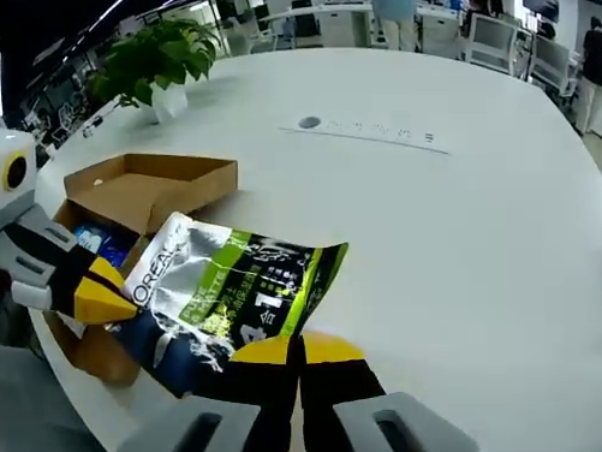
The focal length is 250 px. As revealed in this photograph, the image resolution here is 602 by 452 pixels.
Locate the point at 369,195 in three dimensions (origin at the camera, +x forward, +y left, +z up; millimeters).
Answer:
(305, -85, 38)

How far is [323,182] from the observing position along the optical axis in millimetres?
332

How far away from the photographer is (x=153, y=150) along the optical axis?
1.645 ft

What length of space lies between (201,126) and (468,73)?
0.757 meters

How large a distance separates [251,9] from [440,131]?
19.608ft

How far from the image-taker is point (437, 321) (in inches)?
7.87

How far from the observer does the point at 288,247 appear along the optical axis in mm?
160

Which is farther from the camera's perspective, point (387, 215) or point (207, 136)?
point (207, 136)

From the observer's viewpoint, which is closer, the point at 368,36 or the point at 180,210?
the point at 180,210

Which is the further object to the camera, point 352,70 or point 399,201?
point 352,70

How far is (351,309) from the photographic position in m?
0.225

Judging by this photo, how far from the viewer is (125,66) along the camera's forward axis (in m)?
0.402

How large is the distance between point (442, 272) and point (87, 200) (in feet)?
1.605

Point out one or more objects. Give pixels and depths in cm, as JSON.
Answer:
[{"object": "pouch", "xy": [234, 295], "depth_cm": 14.7}, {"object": "shoe box", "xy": [150, 186], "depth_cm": 34.2}]

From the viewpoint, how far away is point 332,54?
2.307 ft

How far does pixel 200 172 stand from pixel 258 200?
10.3cm

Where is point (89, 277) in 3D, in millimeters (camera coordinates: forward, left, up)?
(126, 144, -35)

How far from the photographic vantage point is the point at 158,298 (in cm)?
15.1
